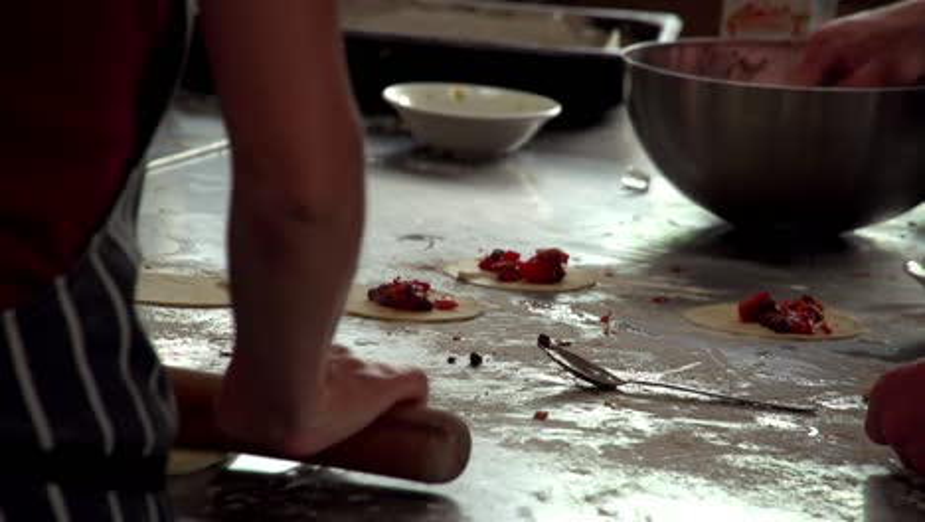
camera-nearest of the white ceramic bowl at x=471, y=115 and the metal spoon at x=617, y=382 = the metal spoon
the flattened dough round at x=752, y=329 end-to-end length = 0.13 m
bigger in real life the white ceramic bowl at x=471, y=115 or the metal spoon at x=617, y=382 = the metal spoon
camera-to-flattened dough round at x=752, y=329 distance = 1.93 m
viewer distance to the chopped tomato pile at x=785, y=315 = 1.93 m
